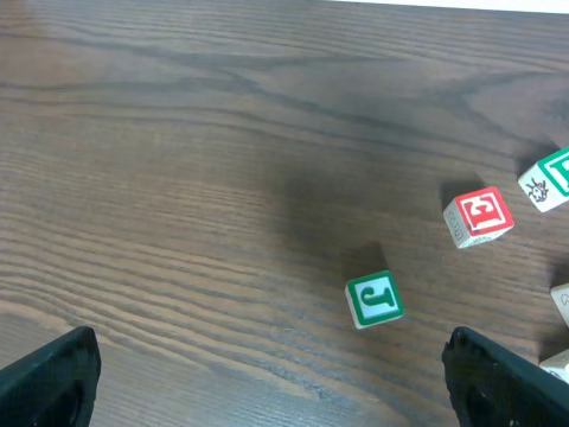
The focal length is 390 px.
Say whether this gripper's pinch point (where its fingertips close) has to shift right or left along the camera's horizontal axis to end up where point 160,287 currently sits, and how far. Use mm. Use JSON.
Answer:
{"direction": "left", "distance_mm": 92}

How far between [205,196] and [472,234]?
0.663ft

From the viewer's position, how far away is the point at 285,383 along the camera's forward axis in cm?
26.6

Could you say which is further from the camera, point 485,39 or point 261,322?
point 485,39

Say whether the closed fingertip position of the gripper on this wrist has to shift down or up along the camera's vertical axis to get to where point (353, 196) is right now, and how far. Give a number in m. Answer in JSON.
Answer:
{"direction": "up", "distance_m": 0.047}

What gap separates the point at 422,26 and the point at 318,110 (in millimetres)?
128

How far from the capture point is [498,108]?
321 mm

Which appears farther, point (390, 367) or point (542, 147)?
point (542, 147)

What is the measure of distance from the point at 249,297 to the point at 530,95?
0.28 meters

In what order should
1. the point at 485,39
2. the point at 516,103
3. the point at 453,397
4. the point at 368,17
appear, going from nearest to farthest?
the point at 453,397 → the point at 516,103 → the point at 485,39 → the point at 368,17

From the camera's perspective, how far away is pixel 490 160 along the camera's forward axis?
0.31m

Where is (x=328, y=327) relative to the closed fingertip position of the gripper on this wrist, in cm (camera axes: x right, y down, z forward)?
(3.7, 4.8, 18.1)

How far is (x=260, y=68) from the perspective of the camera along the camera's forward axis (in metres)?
0.36

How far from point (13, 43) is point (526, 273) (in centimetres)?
54.2

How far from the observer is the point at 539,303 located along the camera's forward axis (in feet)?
0.88

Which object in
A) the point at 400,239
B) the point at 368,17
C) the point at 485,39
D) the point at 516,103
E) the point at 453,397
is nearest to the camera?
the point at 453,397

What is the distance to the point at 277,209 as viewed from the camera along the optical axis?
12.23 inches

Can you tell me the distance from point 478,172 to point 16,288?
38.7 cm

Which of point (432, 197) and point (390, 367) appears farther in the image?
point (432, 197)

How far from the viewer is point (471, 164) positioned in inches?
12.08

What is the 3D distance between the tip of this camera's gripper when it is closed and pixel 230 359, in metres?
0.20

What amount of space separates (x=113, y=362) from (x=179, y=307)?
6.3 centimetres

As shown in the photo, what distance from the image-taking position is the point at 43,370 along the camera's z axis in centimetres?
7.4

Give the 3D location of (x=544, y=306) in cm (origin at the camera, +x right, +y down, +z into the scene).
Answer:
(17.6, 6.3, 26.7)

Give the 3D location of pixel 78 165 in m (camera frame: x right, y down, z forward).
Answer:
(-0.190, -0.044, 0.346)

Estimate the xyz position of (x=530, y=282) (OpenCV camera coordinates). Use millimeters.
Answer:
(170, 48, 273)

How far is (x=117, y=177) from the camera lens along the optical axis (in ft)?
1.10
